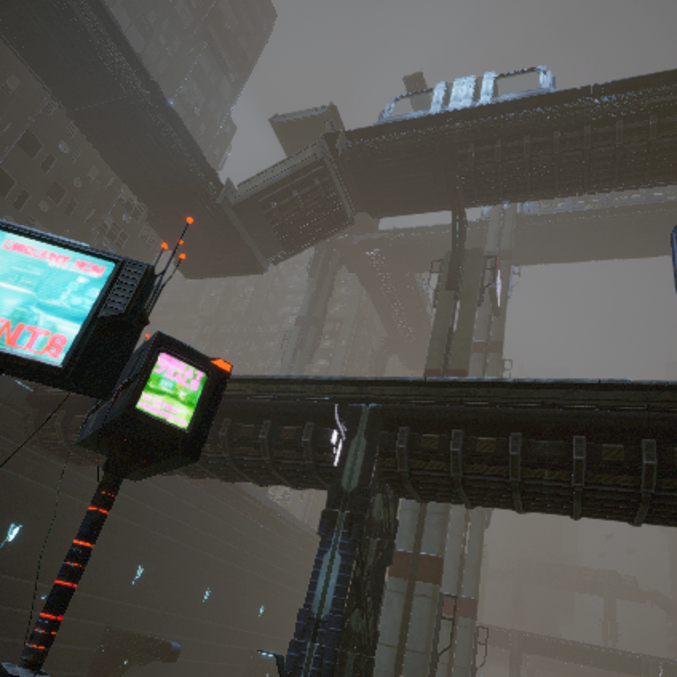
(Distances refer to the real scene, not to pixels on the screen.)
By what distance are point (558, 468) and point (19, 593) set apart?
60.7ft

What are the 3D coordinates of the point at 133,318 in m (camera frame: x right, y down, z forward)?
(-2.21, -0.18, 5.73)

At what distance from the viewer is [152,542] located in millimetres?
23199

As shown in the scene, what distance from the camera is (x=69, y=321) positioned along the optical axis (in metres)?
5.44

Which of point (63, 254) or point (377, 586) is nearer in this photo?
point (63, 254)

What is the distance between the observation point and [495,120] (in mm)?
25368

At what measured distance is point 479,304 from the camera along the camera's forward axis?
2701 centimetres

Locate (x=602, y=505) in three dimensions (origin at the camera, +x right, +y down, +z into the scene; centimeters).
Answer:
(614, 389, 1119)

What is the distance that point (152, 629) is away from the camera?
2313 cm

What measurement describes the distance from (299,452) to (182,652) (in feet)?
59.6

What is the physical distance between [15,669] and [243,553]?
25259mm

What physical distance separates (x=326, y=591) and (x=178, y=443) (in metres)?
6.77

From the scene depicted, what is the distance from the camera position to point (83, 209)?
34.1 metres

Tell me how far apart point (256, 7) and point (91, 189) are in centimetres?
3009

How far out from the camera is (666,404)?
10.6 meters

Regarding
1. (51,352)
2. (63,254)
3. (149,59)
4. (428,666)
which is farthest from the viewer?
(149,59)

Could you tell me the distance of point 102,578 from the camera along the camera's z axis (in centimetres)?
2095

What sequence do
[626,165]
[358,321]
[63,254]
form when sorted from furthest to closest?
1. [358,321]
2. [626,165]
3. [63,254]

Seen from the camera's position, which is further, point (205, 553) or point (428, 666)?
point (205, 553)

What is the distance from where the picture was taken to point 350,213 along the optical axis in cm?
3278

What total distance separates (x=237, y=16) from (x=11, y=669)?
5616 cm

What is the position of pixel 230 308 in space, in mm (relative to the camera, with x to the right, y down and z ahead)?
(-16410, -4076, 80871)

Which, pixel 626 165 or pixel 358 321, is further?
pixel 358 321
